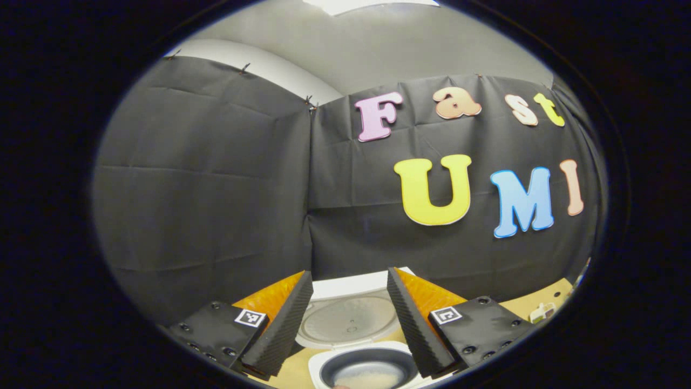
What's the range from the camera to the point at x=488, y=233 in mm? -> About 524 mm
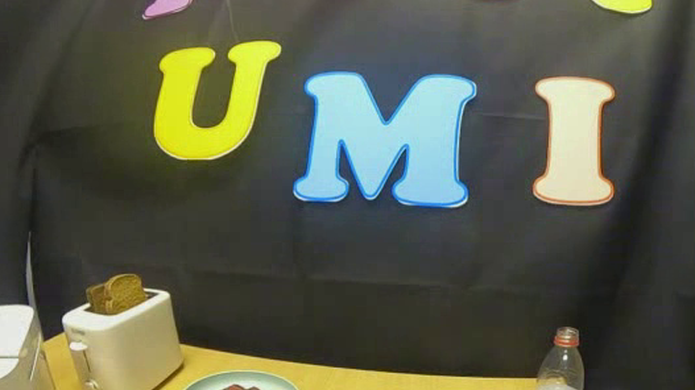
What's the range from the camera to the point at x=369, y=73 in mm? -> About 873 mm
